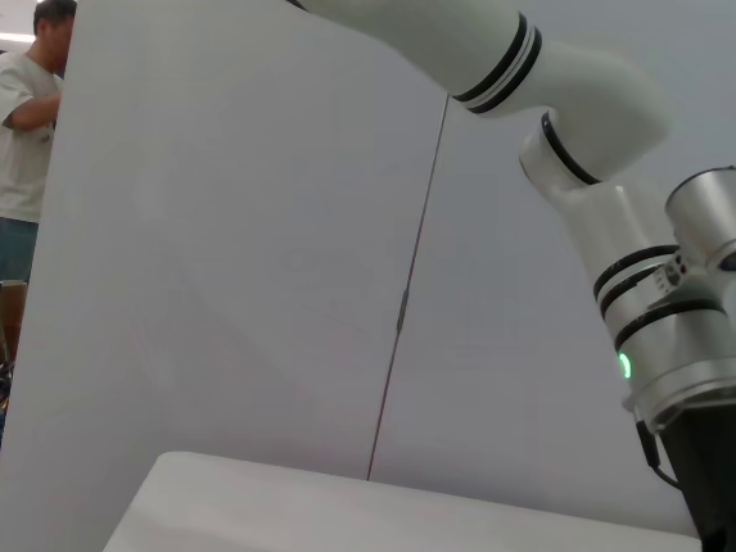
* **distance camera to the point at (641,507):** 31.4 inches
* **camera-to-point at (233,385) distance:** 30.5 inches
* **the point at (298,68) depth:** 29.5 inches
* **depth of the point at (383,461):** 31.1 inches
